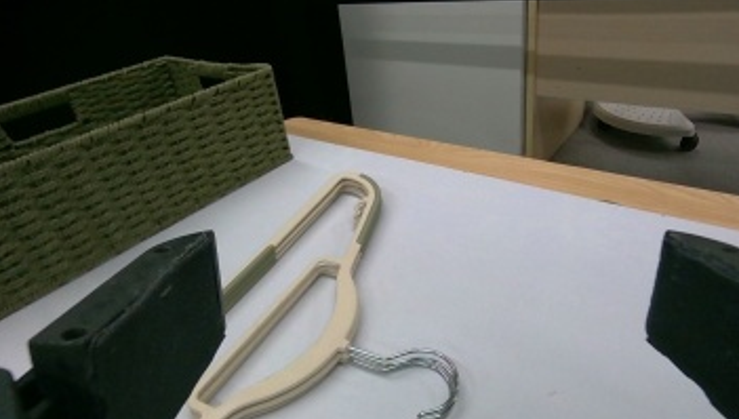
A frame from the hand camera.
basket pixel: (106,165)
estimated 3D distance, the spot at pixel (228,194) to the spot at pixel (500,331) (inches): 14.2
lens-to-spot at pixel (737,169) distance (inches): 58.0
